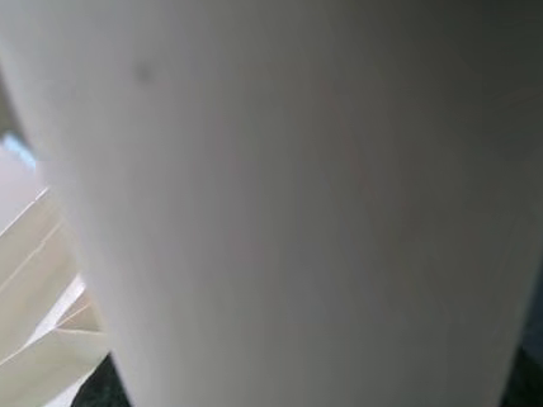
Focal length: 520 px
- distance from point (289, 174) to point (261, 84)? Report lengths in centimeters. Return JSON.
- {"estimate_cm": 0.9}
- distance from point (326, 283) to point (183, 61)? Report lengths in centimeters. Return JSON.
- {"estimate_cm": 2.7}
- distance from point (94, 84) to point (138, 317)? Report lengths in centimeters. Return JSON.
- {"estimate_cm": 2.7}
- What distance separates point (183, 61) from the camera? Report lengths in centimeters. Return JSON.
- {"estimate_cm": 4.8}
